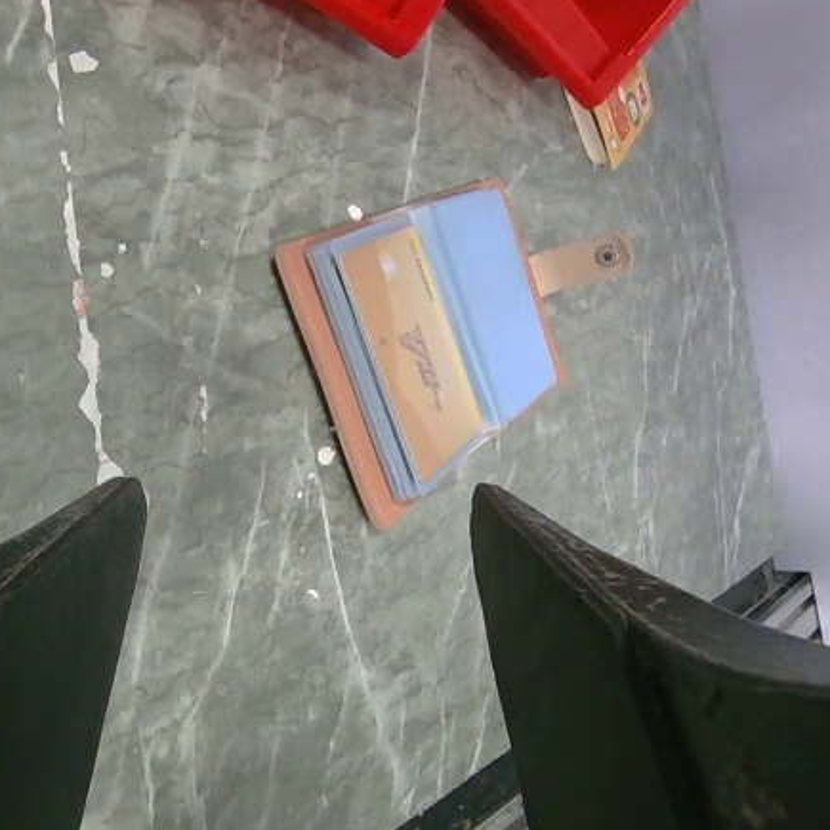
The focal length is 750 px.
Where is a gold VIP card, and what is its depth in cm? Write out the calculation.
Position in the image: (388, 277)
Endpoints: (375, 241), (452, 456)
Span in pixels = sqrt((452 - 375)^2 + (456 - 241)^2) = 228 px
Physical span ≈ 8.5 cm
Distance = focal length * physical span / span in pixels = 750 * 8.5 / 228 = 28.0 cm
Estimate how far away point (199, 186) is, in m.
0.234
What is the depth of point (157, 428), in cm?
21.4
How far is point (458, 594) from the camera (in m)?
0.300
